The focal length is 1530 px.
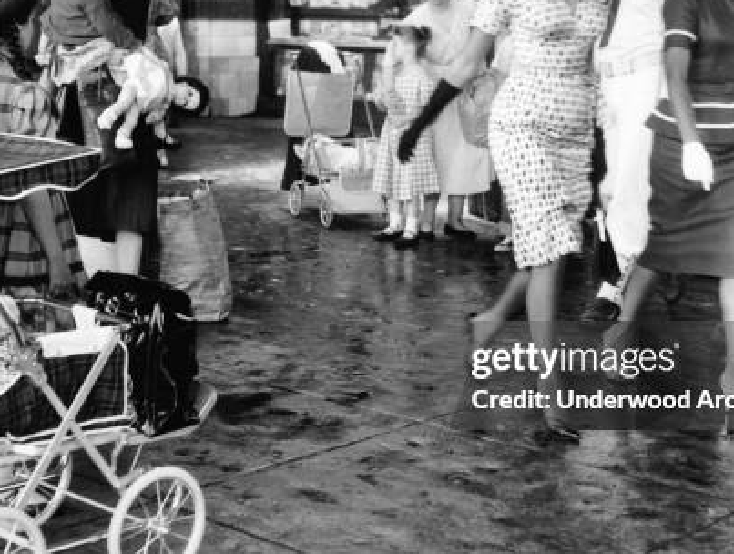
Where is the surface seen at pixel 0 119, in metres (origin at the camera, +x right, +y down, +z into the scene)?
(-1.31, -0.56, 5.44)

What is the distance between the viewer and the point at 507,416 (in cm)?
565

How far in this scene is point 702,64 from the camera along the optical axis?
214 inches

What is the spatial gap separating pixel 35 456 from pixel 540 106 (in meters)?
2.38

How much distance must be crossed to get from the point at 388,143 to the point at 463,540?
224 inches

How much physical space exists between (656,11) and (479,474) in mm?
2508

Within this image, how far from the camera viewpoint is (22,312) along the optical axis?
4294 mm

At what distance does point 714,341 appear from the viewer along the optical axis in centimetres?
695

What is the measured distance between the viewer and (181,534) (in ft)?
13.6

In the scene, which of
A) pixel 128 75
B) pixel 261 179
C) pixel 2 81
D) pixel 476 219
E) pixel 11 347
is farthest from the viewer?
pixel 261 179

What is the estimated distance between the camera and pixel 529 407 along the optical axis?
19.0 feet

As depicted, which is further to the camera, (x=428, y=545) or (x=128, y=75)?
(x=128, y=75)

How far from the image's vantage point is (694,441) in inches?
211

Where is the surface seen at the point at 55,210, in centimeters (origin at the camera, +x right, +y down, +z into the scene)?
(-105, -22, 513)

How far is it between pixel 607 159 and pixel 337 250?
8.39 ft

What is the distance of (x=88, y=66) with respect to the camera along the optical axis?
6314mm

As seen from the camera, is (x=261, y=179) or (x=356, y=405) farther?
(x=261, y=179)

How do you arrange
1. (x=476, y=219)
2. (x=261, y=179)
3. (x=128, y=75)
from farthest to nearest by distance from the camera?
(x=261, y=179) > (x=476, y=219) > (x=128, y=75)

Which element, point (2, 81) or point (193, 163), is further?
point (193, 163)

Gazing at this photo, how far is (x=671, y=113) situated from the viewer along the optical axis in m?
5.60

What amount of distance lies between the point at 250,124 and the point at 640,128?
1123cm

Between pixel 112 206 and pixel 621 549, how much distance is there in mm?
3105

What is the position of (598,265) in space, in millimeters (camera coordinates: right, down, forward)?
(1178, -61, 7820)
